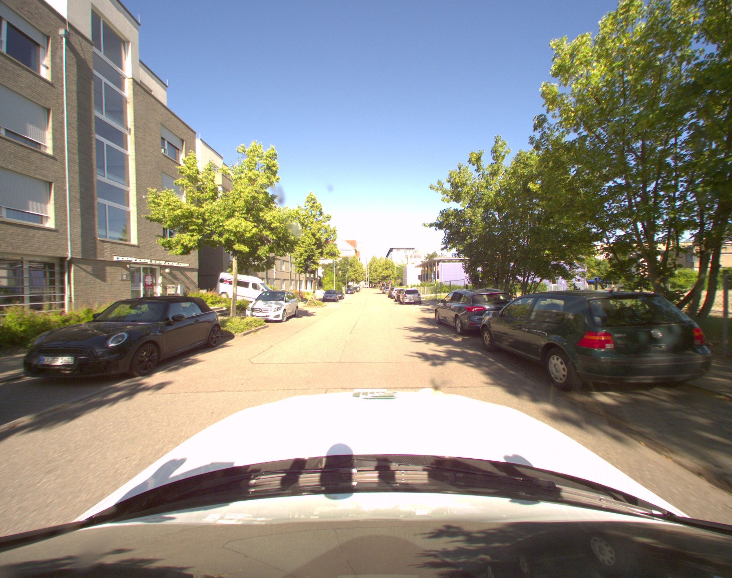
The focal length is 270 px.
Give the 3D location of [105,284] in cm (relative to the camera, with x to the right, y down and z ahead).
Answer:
(-1259, -16, 1298)

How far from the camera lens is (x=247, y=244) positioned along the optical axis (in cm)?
1055

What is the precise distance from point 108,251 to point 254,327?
29.1ft

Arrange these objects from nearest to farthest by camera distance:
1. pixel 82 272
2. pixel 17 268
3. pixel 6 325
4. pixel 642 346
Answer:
pixel 642 346 < pixel 6 325 < pixel 17 268 < pixel 82 272

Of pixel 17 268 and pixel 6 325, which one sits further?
pixel 17 268

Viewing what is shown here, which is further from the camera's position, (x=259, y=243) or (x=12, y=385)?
(x=259, y=243)

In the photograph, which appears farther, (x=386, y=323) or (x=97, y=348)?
(x=386, y=323)

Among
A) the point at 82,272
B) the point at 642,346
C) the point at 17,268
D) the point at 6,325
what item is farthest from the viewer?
the point at 82,272

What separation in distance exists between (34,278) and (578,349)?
17.1 m

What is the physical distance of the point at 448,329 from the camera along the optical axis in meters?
10.1

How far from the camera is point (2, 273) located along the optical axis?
991 centimetres

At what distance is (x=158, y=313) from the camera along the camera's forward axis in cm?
686

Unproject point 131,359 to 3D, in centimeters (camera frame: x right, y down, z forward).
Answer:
(-440, 131, 503)

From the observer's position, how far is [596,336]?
3.63m

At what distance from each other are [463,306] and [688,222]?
6787 mm

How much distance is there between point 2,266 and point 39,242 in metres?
1.28

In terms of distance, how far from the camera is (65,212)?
11256 millimetres

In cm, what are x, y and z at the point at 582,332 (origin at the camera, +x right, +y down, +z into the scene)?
(291, 61, 376)

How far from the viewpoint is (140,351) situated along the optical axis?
17.1 feet

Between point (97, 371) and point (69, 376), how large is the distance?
0.98m

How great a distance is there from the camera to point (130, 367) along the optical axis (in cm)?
496

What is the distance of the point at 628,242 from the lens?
332 inches

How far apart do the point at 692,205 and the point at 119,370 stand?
39.8 feet
